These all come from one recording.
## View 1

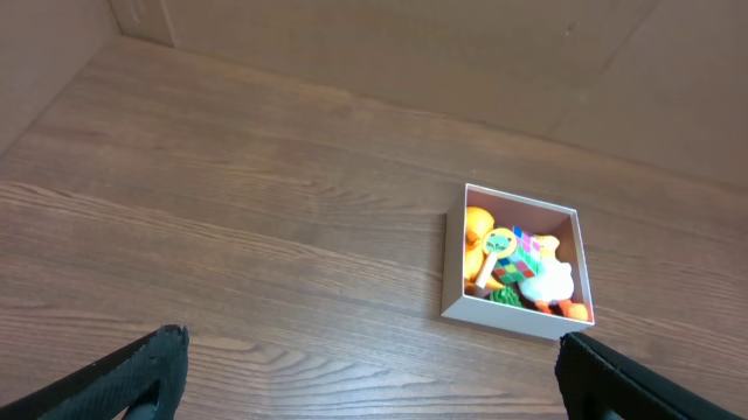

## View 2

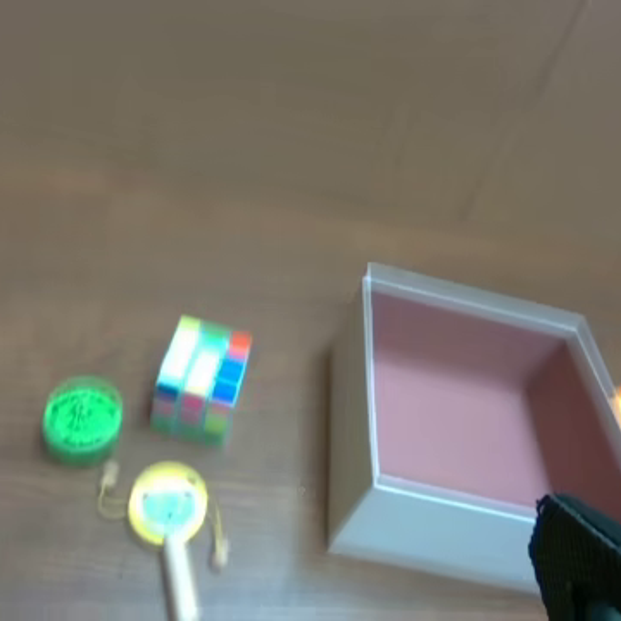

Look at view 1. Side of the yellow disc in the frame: right.
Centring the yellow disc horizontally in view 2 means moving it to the right.
